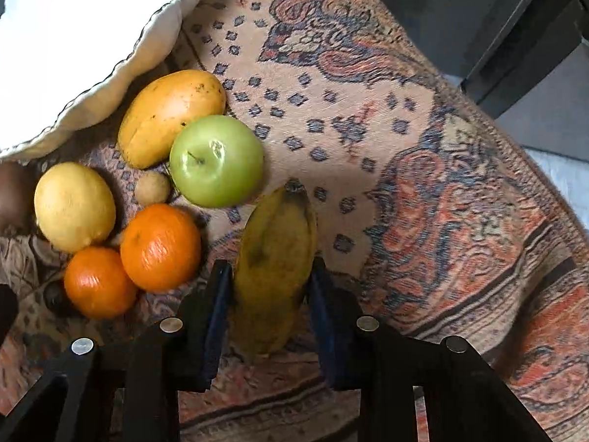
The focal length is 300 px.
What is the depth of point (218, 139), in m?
0.140
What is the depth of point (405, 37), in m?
0.206
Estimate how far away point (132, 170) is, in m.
0.194
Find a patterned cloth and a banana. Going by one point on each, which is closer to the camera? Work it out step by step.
Patterned cloth: at (447, 231), depth ≈ 15.2 cm
Banana: at (278, 249), depth ≈ 9.9 cm
Compare the depths: 9.9 < 15.2
Answer: banana
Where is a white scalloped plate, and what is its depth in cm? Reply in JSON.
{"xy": [57, 67], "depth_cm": 22.5}
